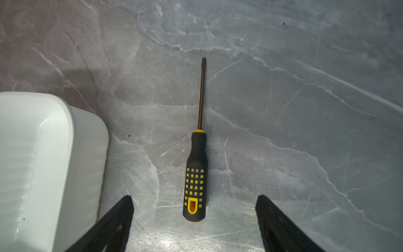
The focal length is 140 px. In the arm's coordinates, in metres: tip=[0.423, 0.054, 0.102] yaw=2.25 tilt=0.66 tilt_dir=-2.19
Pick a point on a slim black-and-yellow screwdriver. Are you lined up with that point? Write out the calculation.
Slim black-and-yellow screwdriver: at (196, 174)
Where the gripper would land if it went straight down: (208, 179)
Gap right in the image ≈ -0.012 m
Gap up in the image ≈ 0.006 m
Image right, in the arm's axes = (cos(yaw), sin(yaw)) = (cos(2.25), sin(2.25)) = (-0.628, 0.778)
Image up, in the arm's axes = (-sin(yaw), cos(yaw)) = (-0.778, -0.628)
Move = gap right × image right + gap up × image up = -0.012 × (-0.628, 0.778) + 0.006 × (-0.778, -0.628) = (0.003, -0.013) m
New position = tip + move = (0.423, 0.054) + (0.003, -0.013) = (0.426, 0.041) m
Distance to move = √(0.003² + (-0.013)²) = 0.013 m
Lined up (within 0.02 m)? 0.013 < 0.02, so yes
